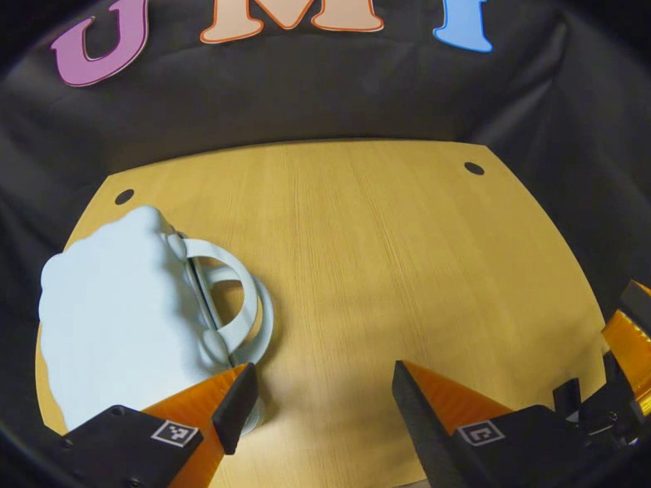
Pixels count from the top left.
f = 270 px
Q: What is the depth value of the spot at (214,165) (mm)?
A: The spot at (214,165) is at a depth of 559 millimeters.
Q: Tell me by how much the spot at (453,155) is farther from the camera than the spot at (398,331). Measure in mm.
A: Depth-wise, the spot at (453,155) exceeds the spot at (398,331) by 286 millimeters.
Q: How far away from the viewer does the spot at (535,304) sit (mm)?
A: Seen from the camera, the spot at (535,304) lies at a depth of 343 millimeters.
Q: how far is the spot at (398,331) from the spot at (180,93) in real life
Measure in mm.
A: The straight-line distance between the spot at (180,93) and the spot at (398,331) is 644 millimeters.
Q: Please tell me the depth of the spot at (180,93) as seen from the camera. Measure in mm.
A: The image puts the spot at (180,93) at a depth of 415 millimeters.
